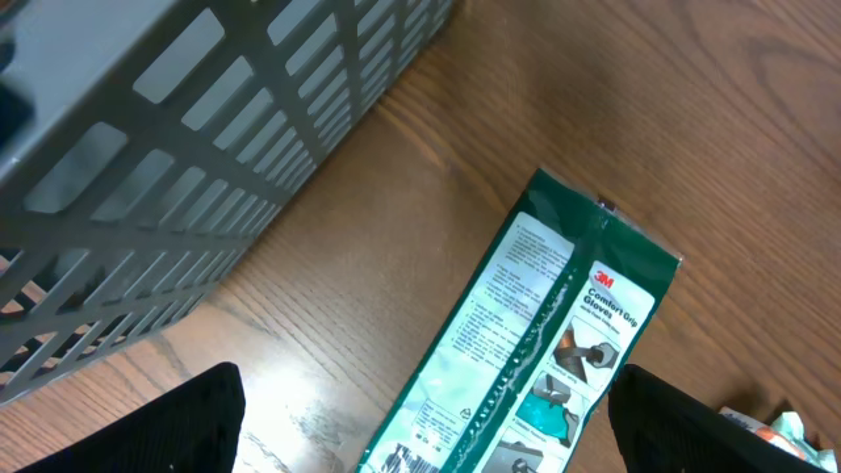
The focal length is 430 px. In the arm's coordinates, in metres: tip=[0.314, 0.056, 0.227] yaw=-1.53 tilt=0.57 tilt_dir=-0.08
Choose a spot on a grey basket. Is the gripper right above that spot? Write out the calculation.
Grey basket: at (150, 179)
Going straight down, the gripper lands at: (397, 315)
Offset right in the image: about -0.080 m
Offset up in the image: about 0.053 m
Image right, in the arm's axes = (cos(yaw), sin(yaw)) = (cos(-1.53), sin(-1.53)) = (0.041, -0.999)
Image up, in the arm's axes = (-sin(yaw), cos(yaw)) = (0.999, 0.041)
Move = offset right * image right + offset up * image up = -0.080 * (0.041, -0.999) + 0.053 * (0.999, 0.041) = (0.050, 0.082) m
Goal = tip + move = (0.314, 0.056) + (0.050, 0.082) = (0.364, 0.138) m
Length of the move = sqrt(0.050^2 + 0.082^2) = 0.096 m
Lined up (within 0.02 m)? 0.096 >= 0.02, so no
